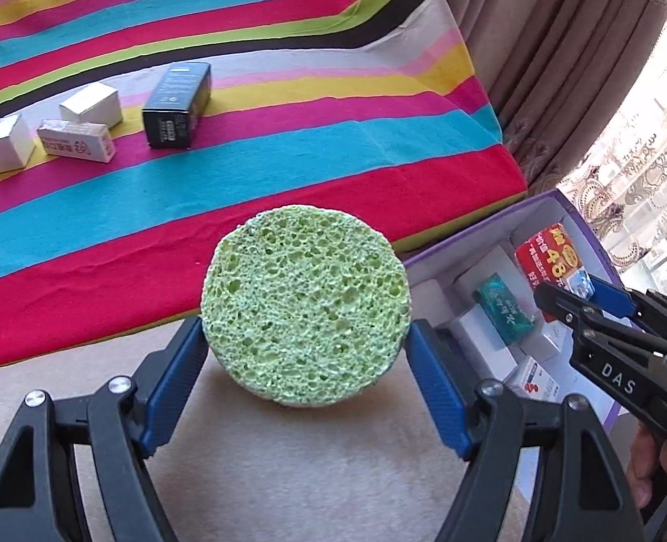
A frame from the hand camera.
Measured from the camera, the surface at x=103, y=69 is 10.2 inches away.
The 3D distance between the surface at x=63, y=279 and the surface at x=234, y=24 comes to 16.4 inches.
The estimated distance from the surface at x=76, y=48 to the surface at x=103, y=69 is 4.4 inches.
